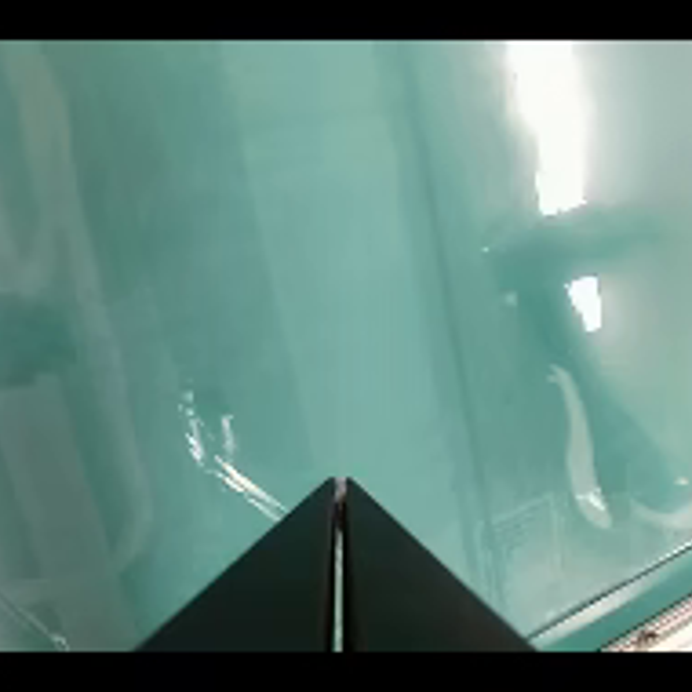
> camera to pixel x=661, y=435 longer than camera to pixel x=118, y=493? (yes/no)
yes
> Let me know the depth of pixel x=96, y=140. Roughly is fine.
approx. 312 mm
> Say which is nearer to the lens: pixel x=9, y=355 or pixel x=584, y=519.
pixel x=9, y=355
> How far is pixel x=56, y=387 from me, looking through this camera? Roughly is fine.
approx. 317 mm
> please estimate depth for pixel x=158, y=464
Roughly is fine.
approx. 339 mm
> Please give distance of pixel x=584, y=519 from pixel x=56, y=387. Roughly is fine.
approx. 269 mm
